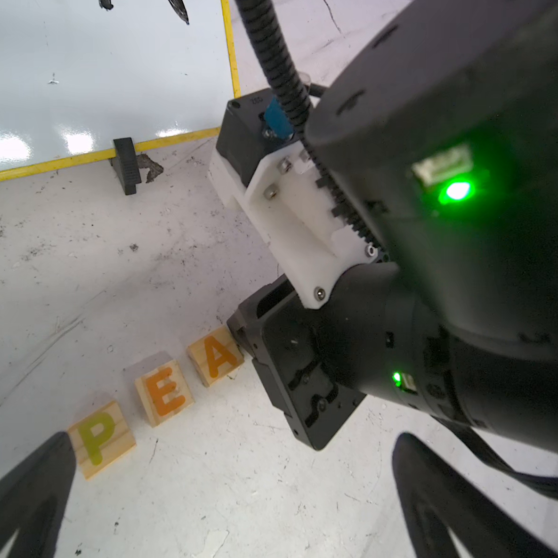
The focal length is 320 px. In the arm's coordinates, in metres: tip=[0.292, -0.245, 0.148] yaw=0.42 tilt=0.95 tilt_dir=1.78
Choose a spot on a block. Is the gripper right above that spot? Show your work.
Block: at (102, 439)
Spot straight below the gripper: (181, 443)
Error right in the image ≈ -0.048 m
Error up in the image ≈ 0.003 m
Image right, in the arm's axes = (cos(yaw), sin(yaw)) = (cos(0.42), sin(0.42)) = (0.913, 0.408)
Image up, in the arm's axes = (-sin(yaw), cos(yaw)) = (-0.408, 0.913)
Move = error right * image right + error up * image up = -0.048 * (0.913, 0.408) + 0.003 * (-0.408, 0.913) = (-0.045, -0.017) m
Target = tip + move = (0.292, -0.245) + (-0.045, -0.017) = (0.247, -0.262) m
Distance to move = sqrt((-0.045)^2 + (-0.017)^2) = 0.048 m
Lined up (within 0.02 m)? 0.048 >= 0.02, so no
